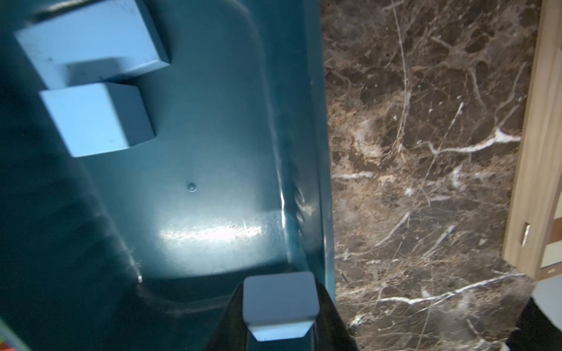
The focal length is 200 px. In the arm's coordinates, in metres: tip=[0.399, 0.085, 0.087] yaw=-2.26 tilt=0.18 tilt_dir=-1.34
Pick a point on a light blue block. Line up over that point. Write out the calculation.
Light blue block: pixel (279, 296)
Spot straight below the gripper: (279, 292)
Offset right in the image: about -0.001 m
Offset up in the image: about 0.014 m (measured in the arm's xy plane; from this camera angle, the point appears below the landing spot)
Image right, in the arm's axes = (cos(yaw), sin(yaw)) = (cos(-2.26), sin(-2.26)) = (-0.636, -0.772)
Image up, in the arm's axes = (-sin(yaw), cos(yaw)) = (0.772, -0.636)
Move = offset right * image right + offset up * image up = -0.001 * (-0.636, -0.772) + 0.014 * (0.772, -0.636) = (0.011, -0.008) m
Goal = tip + move = (0.399, 0.085) + (0.011, -0.008) = (0.410, 0.077) m
Distance to move = sqrt(0.011^2 + (-0.008)^2) = 0.014 m
Lined up before the move (within 0.02 m)? 0.014 < 0.02, so yes
